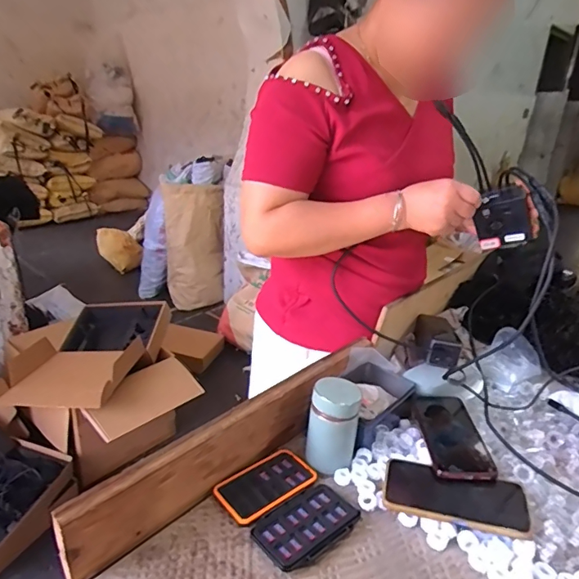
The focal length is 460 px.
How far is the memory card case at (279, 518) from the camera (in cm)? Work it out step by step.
Endpoints: (249, 466), (326, 550)
True size ≈ 14.3 cm
Size in the image = √((326 - 249)² + (550 - 466)²) = 114 px
Depth = focal length · true size / size in the image = 460 · 14.3 / 114 = 57.7 cm
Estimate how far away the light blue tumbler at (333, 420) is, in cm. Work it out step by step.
Endpoints: (338, 377), (325, 475)
True size ≈ 13.6 cm
Size in the image = √((338 - 325)² + (475 - 377)²) = 99 px
Depth = focal length · true size / size in the image = 460 · 13.6 / 99 = 63.2 cm
